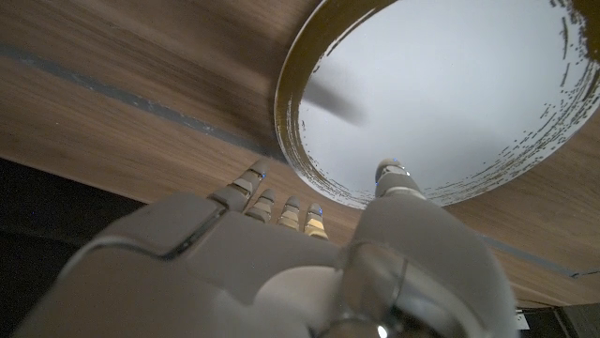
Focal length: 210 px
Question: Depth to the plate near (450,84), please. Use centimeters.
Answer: Depth: 17.2 centimeters.

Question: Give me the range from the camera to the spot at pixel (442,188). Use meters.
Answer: 0.262 meters from the camera.

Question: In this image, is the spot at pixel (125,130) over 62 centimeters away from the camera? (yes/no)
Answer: No

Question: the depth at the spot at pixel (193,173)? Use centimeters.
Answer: Somewhere near 30.8 centimeters.

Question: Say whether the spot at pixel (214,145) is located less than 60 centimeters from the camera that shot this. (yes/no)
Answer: Yes

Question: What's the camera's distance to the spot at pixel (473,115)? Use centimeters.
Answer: 19.0 centimeters from the camera.

